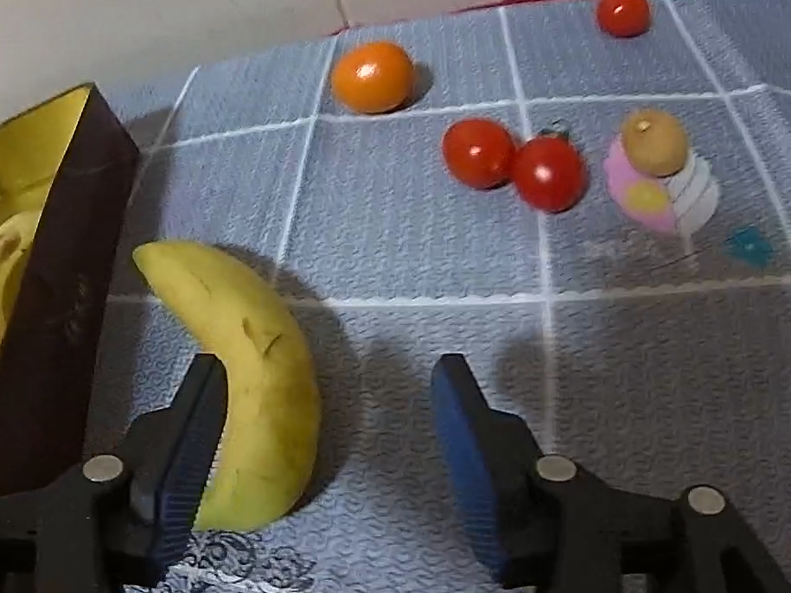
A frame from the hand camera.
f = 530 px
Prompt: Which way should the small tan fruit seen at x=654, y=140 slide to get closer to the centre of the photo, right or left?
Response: left

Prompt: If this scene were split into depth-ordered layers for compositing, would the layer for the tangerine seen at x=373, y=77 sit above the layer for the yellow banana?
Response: no

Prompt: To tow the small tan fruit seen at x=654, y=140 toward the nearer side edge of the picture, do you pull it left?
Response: no

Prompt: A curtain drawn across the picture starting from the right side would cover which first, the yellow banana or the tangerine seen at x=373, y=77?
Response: the tangerine

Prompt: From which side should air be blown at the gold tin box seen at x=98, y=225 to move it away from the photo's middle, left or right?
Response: right

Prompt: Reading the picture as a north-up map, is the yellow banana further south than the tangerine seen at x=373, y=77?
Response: yes

